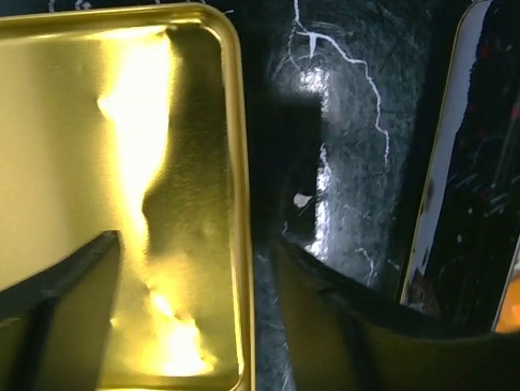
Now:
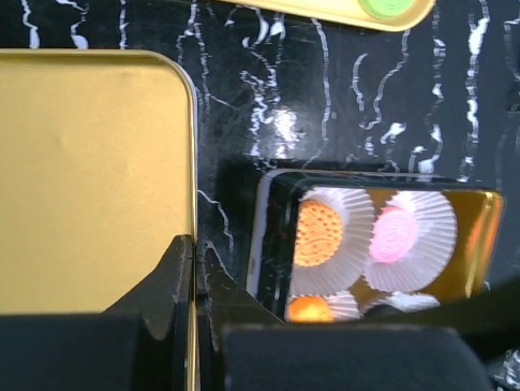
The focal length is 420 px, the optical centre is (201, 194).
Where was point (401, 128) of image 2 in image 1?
out of view
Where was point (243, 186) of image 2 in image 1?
[422, 29]
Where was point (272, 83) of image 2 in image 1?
out of view
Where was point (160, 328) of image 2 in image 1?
on the gripper
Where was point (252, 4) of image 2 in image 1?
out of view
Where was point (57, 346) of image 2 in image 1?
on the gripper
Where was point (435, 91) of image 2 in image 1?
out of view
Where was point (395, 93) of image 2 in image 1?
out of view
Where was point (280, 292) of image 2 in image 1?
[491, 247]
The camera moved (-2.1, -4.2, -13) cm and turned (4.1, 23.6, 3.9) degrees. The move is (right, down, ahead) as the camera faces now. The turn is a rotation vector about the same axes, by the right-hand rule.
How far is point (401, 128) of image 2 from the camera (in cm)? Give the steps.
In image 1: out of view, so can't triangulate
Depth ≈ 32.3 cm
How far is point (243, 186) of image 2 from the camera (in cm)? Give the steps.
In image 1: (422, 29)
Lens distortion: small
Without the rotation = (422, 29) rotated by (-4.1, -23.6, -3.9) degrees = (220, 71)
Disparity in y = 71 − 186 = -115 px
Pixels from centre = 71 − 194 = -123 px
Depth = (focal length × move down − pixels from centre × move ahead) / disparity = (420 × (-4.2) − (-123) × (-13)) / (-115) = (-1764 − 1599) / (-115) = -3363 / (-115) = 29.2 cm
